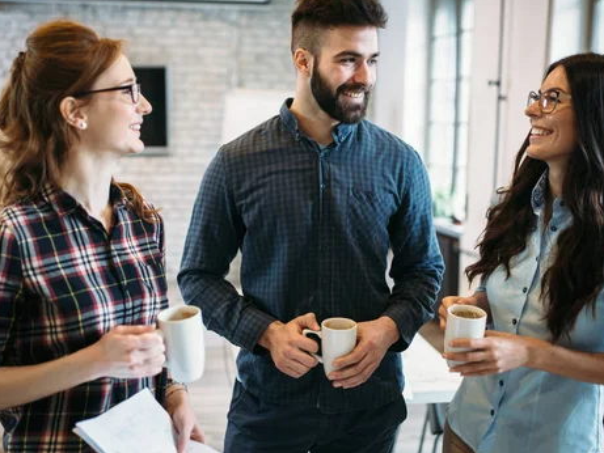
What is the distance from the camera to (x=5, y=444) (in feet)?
3.53

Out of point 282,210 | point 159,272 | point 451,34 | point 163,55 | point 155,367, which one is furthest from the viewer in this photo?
point 163,55

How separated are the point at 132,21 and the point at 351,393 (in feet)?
18.0

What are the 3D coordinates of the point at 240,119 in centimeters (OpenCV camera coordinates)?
(-50, -86, 503)

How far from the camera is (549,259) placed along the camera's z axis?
1.37m

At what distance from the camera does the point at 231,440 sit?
1.54 metres

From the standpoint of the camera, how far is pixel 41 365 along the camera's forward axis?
999 millimetres

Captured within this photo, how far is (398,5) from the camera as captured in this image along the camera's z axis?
5.77 metres

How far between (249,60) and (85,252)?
5.50 meters

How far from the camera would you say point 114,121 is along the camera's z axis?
1.14 m

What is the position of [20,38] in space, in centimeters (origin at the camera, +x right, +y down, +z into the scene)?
(-274, -183, 599)

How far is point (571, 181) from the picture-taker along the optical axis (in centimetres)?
135

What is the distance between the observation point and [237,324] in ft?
4.67

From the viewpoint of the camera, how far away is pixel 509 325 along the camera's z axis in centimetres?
141

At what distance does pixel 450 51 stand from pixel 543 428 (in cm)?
445

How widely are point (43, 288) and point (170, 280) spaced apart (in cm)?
565

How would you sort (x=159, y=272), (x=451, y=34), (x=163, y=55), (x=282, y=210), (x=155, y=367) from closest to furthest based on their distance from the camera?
(x=155, y=367), (x=159, y=272), (x=282, y=210), (x=451, y=34), (x=163, y=55)

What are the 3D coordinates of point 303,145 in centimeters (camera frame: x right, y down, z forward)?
(0, -19, 150)

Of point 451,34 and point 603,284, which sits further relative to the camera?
point 451,34

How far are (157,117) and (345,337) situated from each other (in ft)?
17.9

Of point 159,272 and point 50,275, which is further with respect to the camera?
point 159,272

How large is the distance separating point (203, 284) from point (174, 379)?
0.42 m

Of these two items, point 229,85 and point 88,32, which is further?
point 229,85
